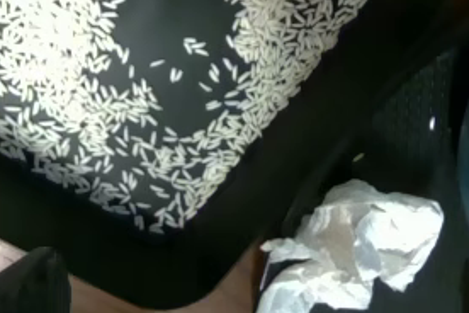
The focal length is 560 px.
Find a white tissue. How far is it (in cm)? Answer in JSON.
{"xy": [367, 237], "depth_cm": 24.0}
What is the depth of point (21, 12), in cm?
21.1
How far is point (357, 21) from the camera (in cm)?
24.4
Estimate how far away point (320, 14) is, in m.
0.241
